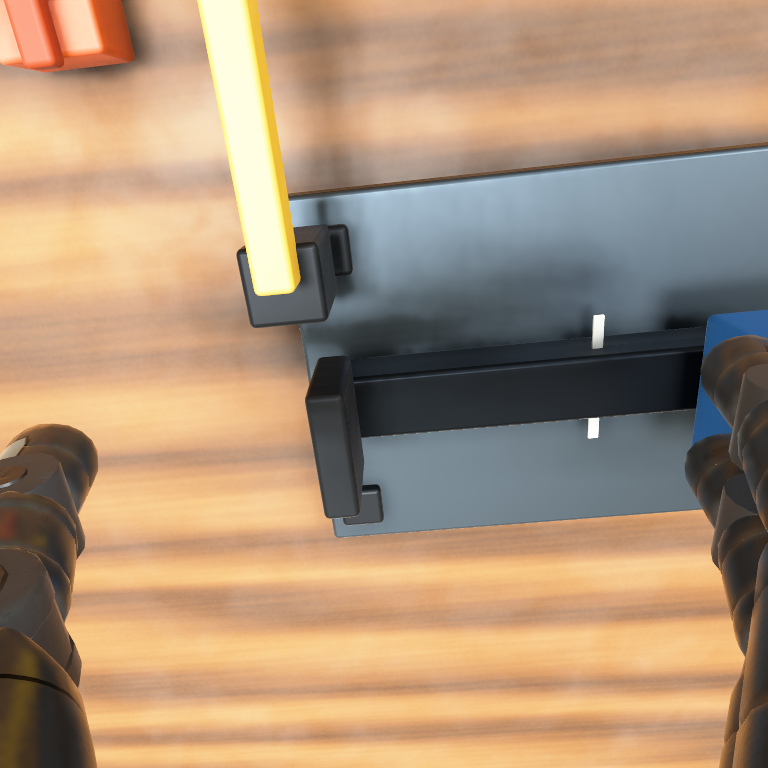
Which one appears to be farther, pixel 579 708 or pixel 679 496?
pixel 579 708

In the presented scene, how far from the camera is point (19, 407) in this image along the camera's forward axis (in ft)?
0.83

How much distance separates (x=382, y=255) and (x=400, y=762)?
308mm

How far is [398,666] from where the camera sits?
31.3 cm

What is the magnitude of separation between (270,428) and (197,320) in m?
0.06

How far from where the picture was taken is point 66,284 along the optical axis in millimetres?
230

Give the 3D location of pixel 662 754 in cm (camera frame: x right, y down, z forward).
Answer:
(16.6, 22.1, 34.0)

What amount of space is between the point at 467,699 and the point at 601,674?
2.96 inches

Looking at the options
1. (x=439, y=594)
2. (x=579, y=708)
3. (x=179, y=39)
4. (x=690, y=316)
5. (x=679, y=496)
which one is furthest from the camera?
(x=579, y=708)

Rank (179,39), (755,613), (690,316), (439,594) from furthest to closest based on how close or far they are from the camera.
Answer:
(439,594), (690,316), (179,39), (755,613)

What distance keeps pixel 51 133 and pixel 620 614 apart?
0.33 m

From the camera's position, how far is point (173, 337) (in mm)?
238

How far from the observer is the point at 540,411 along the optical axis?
0.687ft

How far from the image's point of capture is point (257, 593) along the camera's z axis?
29.3 centimetres

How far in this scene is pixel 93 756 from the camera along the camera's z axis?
0.06m

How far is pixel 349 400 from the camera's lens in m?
0.18

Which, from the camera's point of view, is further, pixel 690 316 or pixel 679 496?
pixel 679 496

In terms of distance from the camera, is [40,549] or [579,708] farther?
[579,708]

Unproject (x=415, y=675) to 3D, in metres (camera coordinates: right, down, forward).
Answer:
(0.017, 0.161, 0.316)

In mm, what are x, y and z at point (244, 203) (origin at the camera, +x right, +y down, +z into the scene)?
(-37, -48, 152)

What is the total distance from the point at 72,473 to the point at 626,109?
208 millimetres

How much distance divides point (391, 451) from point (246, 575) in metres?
0.11

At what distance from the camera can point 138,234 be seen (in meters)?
0.22
